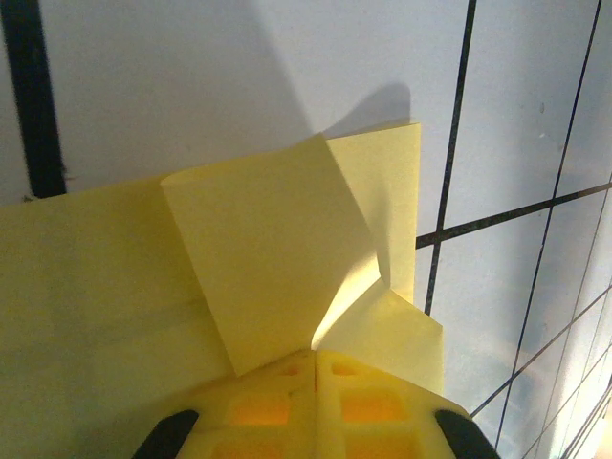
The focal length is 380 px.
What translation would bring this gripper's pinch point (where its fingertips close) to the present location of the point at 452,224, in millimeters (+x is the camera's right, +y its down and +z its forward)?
(47, -37, 29)

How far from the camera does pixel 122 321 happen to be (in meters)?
0.061

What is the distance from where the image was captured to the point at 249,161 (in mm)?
68

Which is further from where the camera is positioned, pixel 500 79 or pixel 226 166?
pixel 500 79

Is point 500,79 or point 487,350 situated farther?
point 487,350

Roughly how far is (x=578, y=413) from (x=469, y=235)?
1.303 ft

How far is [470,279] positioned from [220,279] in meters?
0.107

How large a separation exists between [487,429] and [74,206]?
0.754 ft

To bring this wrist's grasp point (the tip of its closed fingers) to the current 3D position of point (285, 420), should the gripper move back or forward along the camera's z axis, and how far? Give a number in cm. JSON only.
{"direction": "back", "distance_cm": 2.3}

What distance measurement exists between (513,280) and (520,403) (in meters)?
0.114

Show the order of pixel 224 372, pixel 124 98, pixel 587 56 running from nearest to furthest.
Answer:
pixel 124 98 < pixel 224 372 < pixel 587 56

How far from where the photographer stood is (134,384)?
0.214 feet

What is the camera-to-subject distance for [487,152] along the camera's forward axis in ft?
0.411

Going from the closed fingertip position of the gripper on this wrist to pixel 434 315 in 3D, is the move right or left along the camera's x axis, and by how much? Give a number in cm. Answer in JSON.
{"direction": "right", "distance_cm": 4.4}

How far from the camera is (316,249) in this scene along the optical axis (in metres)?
0.083

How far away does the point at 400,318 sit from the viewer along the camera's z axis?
11.2 centimetres

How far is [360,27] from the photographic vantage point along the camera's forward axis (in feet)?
0.254

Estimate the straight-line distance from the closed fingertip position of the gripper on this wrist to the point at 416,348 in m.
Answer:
0.046

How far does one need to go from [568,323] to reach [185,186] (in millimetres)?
298

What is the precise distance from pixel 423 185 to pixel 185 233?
2.74 inches

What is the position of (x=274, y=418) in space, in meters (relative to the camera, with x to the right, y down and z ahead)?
(-0.006, 0.036, 0.072)

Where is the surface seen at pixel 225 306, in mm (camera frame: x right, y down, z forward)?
(-15, 14, 72)

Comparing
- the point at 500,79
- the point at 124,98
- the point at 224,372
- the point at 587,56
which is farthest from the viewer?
the point at 587,56

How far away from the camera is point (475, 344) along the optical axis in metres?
0.162

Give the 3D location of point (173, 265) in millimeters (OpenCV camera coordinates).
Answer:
(-22, 6, 64)

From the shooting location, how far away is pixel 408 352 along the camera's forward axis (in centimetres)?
12.0

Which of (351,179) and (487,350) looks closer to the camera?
(351,179)
